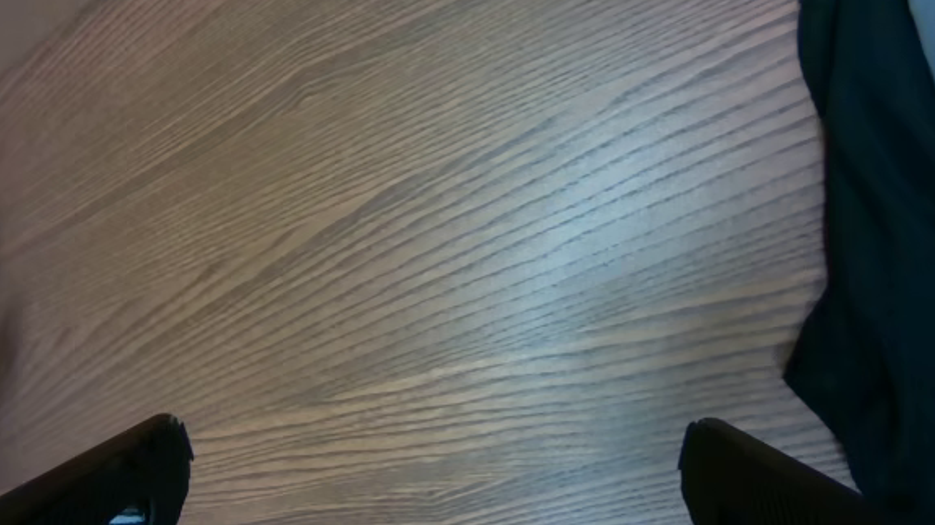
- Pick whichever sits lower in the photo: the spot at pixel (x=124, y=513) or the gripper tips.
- The spot at pixel (x=124, y=513).
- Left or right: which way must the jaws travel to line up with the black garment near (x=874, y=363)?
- Right.
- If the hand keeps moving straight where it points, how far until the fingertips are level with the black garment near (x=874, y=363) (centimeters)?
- 12.0 centimeters.
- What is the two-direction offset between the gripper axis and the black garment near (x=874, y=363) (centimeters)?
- 19.5 centimeters to the right, then 7.0 centimeters down.
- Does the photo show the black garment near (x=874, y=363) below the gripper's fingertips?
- No.
